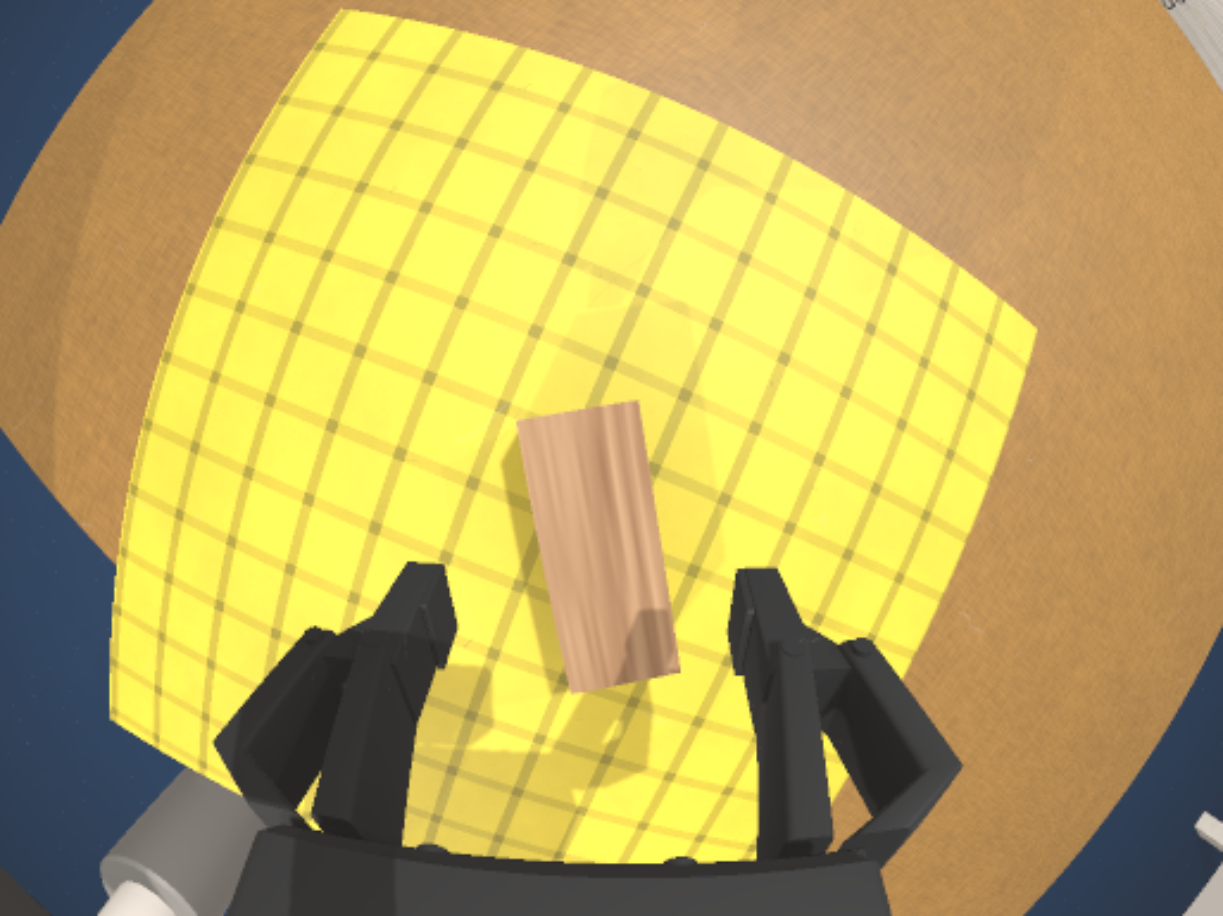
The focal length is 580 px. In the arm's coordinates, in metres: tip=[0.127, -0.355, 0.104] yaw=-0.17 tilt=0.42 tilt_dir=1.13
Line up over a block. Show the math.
Block: at (600, 543)
Spot straight below the gripper: (581, 550)
Gap right in the picture ~ 0.007 m
Gap up in the picture ~ 0.002 m
Picture right, in the arm's axes = (cos(yaw), sin(yaw)) = (cos(-0.17), sin(-0.17)) = (0.986, -0.169)
Picture up, in the arm's axes = (-sin(yaw), cos(yaw)) = (0.169, 0.986)
Move = gap right * picture right + gap up * picture up = 0.007 * (0.986, -0.169) + 0.002 * (0.169, 0.986) = (0.007, 0.001) m
Target = tip + move = (0.127, -0.355) + (0.007, 0.001) = (0.134, -0.354) m
Distance to move = sqrt(0.007**2 + 0.001**2) = 0.007 m
Lined up to begin with (within 0.02 m)? 0.007 < 0.02, so yes
